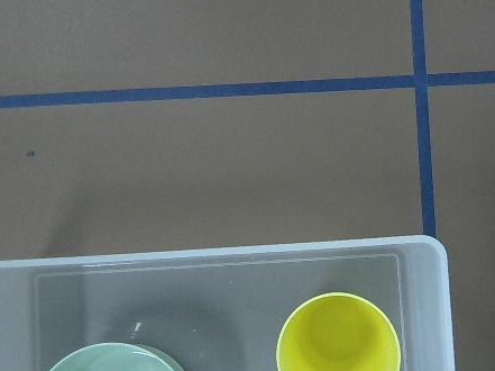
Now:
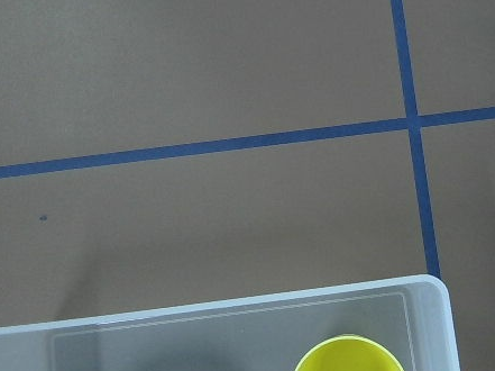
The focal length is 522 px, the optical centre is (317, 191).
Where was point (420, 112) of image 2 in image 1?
[428, 71]
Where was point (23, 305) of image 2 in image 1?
[6, 242]
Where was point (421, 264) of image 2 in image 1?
[417, 227]
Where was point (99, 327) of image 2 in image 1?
[85, 269]
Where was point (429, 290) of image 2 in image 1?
[425, 251]
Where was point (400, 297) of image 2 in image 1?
[393, 259]
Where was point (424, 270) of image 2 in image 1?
[421, 232]
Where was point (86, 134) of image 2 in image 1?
[79, 69]
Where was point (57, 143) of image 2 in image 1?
[48, 76]
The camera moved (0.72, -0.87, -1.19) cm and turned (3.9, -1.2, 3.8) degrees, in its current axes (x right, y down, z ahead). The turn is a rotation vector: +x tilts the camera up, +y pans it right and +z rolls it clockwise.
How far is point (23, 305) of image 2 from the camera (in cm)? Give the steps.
Same point in image 1: (6, 242)
Lens distortion: small
Corrected for the turn = (6, 242) rotated by (-3.9, 1.2, -3.8) degrees = (23, 297)
Shift in y = 297 - 305 = -8 px, too small to triangulate
Estimated depth ~ 43.3 cm
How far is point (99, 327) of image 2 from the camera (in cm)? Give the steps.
Same point in image 1: (85, 269)
Lens distortion: small
Corrected for the turn = (85, 269) rotated by (-3.9, 1.2, -3.8) degrees = (102, 320)
Shift in y = 320 - 327 = -7 px, too small to triangulate
Estimated depth ~ 42.6 cm
